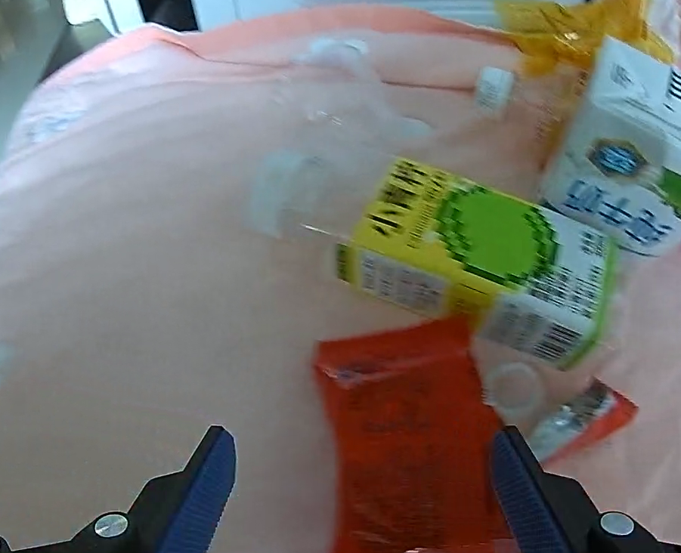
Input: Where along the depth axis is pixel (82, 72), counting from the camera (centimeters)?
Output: Maybe 31.6 centimetres.
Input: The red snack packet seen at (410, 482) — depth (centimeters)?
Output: Somewhere near 13.7 centimetres.
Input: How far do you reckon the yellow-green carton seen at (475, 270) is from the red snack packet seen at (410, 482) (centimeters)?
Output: Straight line: 7.7 centimetres.
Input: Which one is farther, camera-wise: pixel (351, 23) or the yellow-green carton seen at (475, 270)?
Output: Pixel (351, 23) is further.
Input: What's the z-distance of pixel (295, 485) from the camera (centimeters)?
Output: 16.2 centimetres from the camera.
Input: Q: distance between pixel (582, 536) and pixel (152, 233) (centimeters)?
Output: approx 22.2 centimetres
